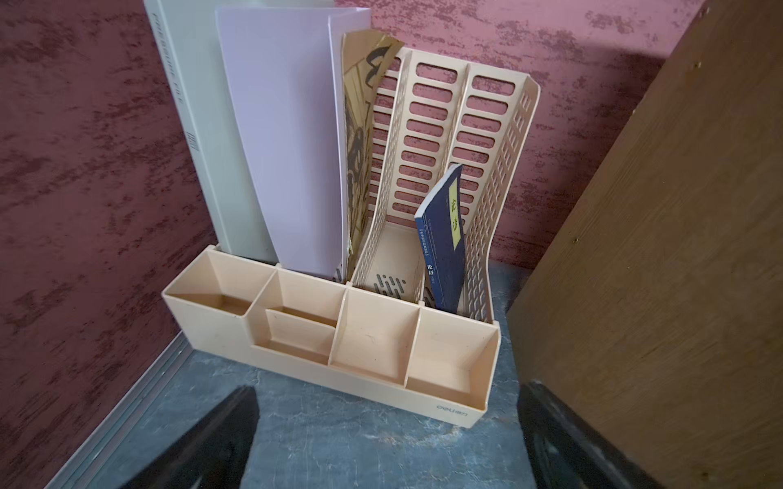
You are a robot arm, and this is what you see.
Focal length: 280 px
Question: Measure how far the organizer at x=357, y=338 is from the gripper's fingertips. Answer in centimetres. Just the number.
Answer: 23.4

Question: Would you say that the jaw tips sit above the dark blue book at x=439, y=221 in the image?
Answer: no

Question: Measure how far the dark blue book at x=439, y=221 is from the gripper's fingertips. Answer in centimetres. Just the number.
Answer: 24.7

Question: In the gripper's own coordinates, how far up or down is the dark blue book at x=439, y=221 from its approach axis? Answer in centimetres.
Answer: 3.8 down

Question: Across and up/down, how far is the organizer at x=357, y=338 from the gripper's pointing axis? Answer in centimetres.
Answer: 3.6 left, 15.1 down

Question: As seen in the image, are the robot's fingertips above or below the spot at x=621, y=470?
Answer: above

